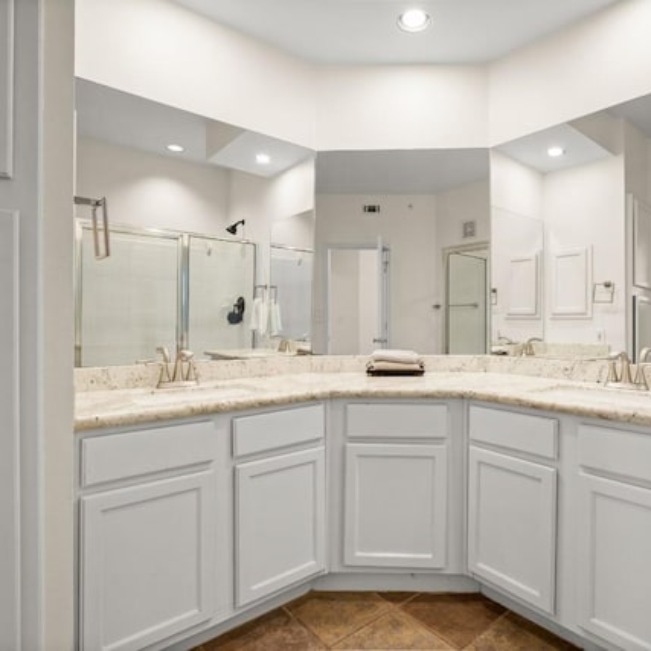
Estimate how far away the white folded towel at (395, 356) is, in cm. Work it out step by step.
Edges: (370, 354), (421, 357)
Physical span ≈ 26.1 cm
Span in the image = sqrt((421 - 370)^2 + (357 - 354)^2) = 51 px
Focal length ≈ 480 px
Distance from the camera = focal length * physical span / span in the image = 480 * 26.1 / 51 = 245.6 cm
